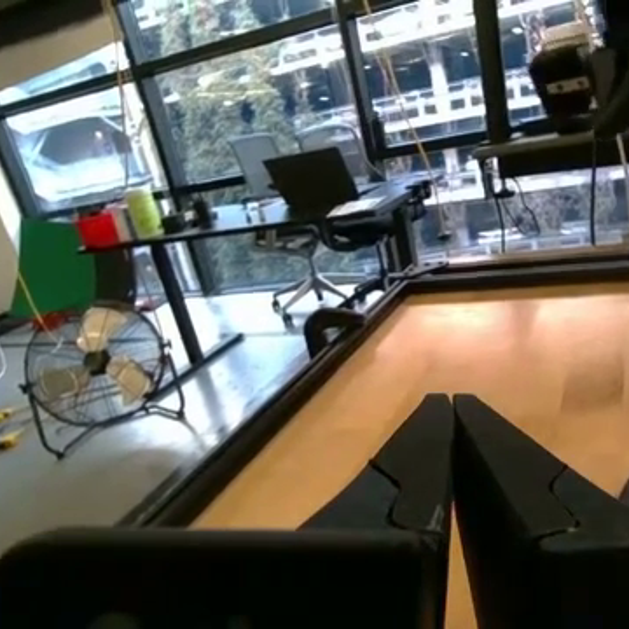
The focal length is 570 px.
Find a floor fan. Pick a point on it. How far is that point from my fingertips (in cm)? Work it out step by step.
Where the fingertips would meet: pixel (450, 418), depth ~ 11.0 cm
Floor fan: pixel (96, 359), depth ~ 247.3 cm
Forward = object depth - fingertip depth = 247.3 - 11.0 = 236.3 cm
Right of the fingertips ~ -133.6 cm
Down from the fingertips ~ 15.3 cm
Total distance = sqrt(forward**2 + right**2 + down**2) = sqrt(236.3**2 + (-133.6)**2 + 15.3**2) = 271.9 cm
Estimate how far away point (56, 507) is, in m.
2.05
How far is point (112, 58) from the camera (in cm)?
367.4
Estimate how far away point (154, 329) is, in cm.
268.4
